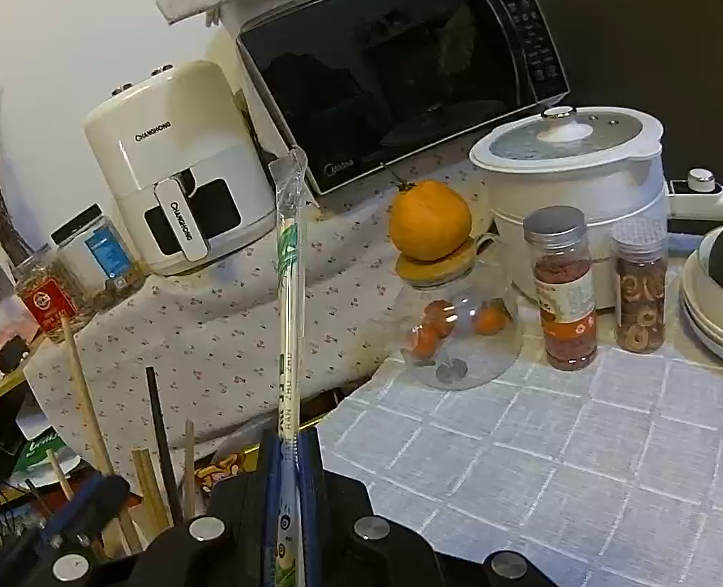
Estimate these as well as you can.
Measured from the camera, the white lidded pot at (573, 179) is 14.2 in away.
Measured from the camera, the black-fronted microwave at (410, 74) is 21.0 in away.
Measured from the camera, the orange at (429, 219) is 15.1 in away.
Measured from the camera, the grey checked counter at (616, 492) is 10.6 in away.
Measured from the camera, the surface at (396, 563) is 2.6 in away.
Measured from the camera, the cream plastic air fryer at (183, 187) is 20.6 in away.
